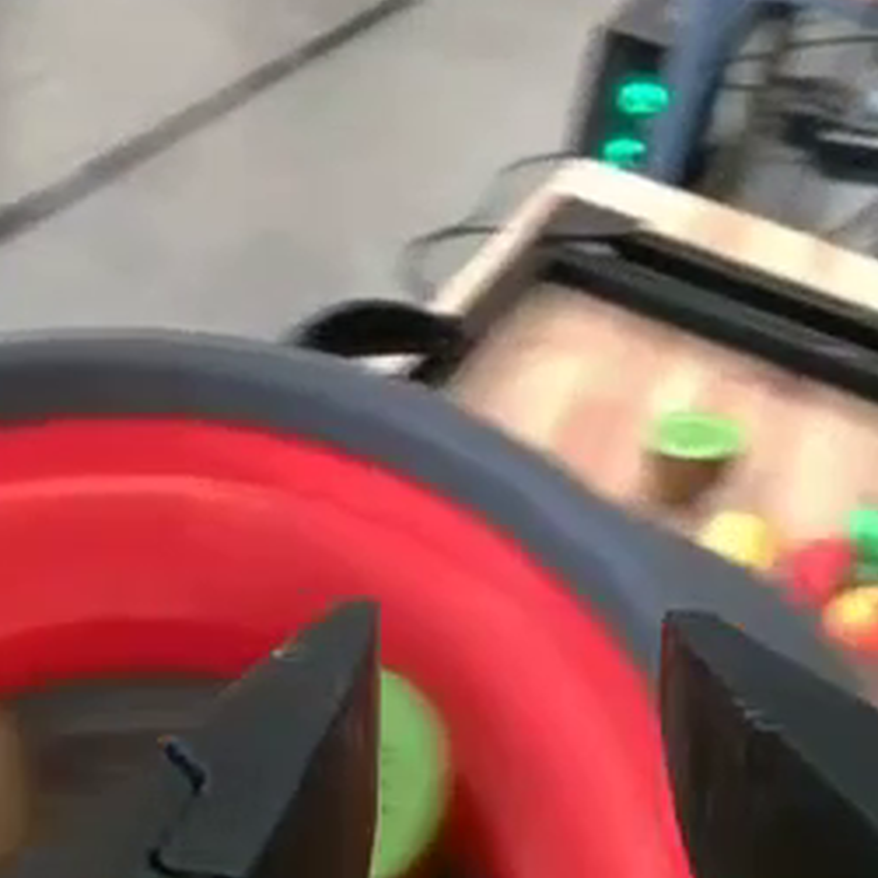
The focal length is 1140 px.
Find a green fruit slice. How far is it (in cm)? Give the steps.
Pixel: (414, 736)
Edges: (406, 874), (416, 693)
Size in the image = √((416 - 406)² + (874 - 693)²) = 181 px
Physical size ≈ 3.4 cm
Depth = focal length × physical size / size in the image = 1140 × 3.4 / 181 = 21.4 cm
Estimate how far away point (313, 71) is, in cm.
311.9
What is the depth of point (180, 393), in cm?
22.8
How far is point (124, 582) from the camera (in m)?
0.24
